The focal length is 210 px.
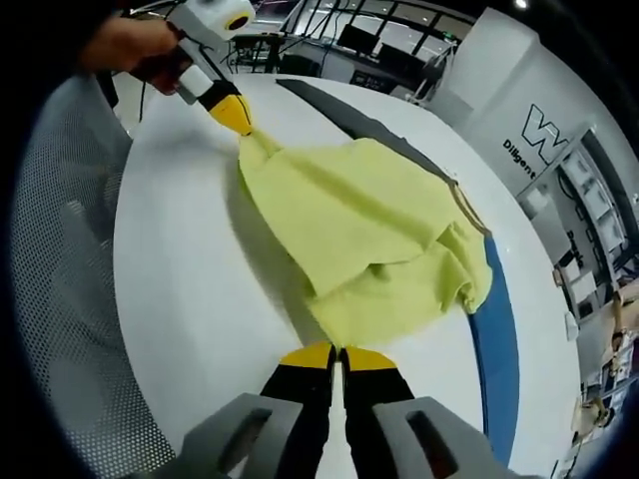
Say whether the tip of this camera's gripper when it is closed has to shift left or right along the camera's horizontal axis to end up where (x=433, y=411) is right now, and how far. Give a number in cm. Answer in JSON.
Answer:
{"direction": "right", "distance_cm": 2.1}

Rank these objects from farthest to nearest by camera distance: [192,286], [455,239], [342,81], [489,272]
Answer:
[342,81] > [489,272] > [455,239] > [192,286]

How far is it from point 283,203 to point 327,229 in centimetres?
4.2

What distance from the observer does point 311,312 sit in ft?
0.442

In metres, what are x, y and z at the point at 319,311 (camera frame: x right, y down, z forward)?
(-0.009, 0.041, 0.135)

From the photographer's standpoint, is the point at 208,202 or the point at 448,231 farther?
the point at 448,231

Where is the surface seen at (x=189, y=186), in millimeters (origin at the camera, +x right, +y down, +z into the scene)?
(-139, -62, 164)

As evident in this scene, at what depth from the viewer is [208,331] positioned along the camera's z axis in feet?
0.378

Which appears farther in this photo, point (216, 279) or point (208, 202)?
point (208, 202)

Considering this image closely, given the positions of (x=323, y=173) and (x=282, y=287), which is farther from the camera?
(x=323, y=173)

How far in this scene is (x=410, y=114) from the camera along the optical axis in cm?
58.9

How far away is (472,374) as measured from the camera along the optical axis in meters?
0.163

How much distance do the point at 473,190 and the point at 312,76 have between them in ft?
7.575

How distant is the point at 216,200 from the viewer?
0.168 m

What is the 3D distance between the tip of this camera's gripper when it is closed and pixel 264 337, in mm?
57

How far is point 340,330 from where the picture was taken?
5.13 inches

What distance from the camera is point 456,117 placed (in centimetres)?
156.3

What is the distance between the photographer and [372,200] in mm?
189

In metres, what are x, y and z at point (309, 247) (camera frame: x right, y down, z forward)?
(-0.016, -0.002, 0.145)

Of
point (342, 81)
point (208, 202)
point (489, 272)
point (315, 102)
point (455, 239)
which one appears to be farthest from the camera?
point (342, 81)

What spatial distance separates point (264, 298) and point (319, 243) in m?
0.055

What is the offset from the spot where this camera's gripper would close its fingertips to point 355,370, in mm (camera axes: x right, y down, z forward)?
(-1, -3, -46)

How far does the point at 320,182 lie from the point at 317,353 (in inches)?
5.82

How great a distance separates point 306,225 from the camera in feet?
0.507

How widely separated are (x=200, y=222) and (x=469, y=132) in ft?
9.196

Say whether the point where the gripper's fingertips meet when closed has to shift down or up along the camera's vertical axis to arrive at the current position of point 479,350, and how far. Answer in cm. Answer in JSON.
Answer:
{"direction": "down", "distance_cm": 6.1}

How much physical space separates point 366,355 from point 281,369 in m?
0.042
